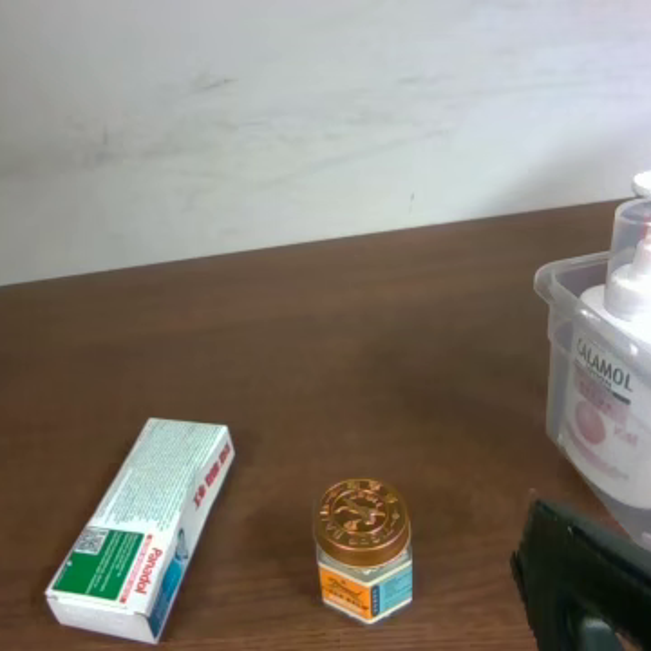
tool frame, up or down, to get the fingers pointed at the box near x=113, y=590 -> Down.
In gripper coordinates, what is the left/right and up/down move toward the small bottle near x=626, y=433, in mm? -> Right: 170 mm, down: 82 mm.
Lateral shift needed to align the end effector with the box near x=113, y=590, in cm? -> Left: 6 cm.
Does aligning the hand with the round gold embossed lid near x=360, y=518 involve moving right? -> Yep.
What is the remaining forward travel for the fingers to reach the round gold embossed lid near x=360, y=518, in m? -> 0.11 m.
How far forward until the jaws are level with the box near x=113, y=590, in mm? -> 109 mm.
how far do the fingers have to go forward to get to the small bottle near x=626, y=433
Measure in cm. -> 14 cm.
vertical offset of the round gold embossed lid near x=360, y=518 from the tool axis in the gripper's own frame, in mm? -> Down: 104 mm.
